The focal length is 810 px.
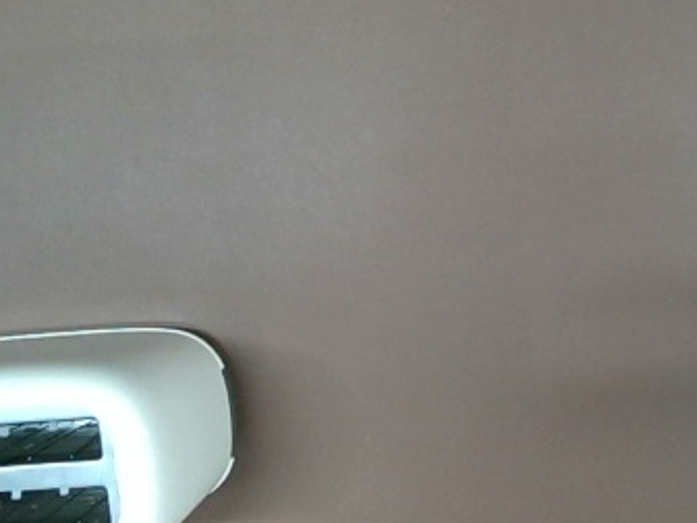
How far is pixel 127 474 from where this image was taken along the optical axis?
0.478 metres

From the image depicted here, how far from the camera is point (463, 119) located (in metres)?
0.599

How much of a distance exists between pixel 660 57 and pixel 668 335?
0.686 feet

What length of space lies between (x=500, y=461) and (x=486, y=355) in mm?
84

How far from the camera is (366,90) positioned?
60.8 cm

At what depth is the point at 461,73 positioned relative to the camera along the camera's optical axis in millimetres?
598

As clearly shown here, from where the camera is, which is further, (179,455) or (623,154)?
(623,154)

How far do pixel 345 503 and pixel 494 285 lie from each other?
20.5 centimetres

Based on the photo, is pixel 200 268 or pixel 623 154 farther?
pixel 200 268

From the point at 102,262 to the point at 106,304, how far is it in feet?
0.103

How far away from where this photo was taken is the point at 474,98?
1.962 ft

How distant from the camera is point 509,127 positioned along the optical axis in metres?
0.595

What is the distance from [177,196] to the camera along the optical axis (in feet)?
2.064

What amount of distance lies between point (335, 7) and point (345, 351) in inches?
10.06

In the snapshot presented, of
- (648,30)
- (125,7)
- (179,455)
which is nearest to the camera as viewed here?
(179,455)

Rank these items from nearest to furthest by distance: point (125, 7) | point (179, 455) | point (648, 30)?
point (179, 455)
point (648, 30)
point (125, 7)

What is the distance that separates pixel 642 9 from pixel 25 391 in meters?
0.486

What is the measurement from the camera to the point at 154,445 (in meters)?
0.483

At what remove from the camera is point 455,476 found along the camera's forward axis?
2.007 feet

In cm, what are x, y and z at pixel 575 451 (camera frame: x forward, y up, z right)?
(59.9, -14.7, 17.5)

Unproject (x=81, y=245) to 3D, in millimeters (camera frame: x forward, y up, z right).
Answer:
(640, 11, -197)

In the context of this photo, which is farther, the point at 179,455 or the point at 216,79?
the point at 216,79

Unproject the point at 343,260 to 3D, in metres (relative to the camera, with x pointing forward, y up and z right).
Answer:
(0.616, 0.000, -0.002)
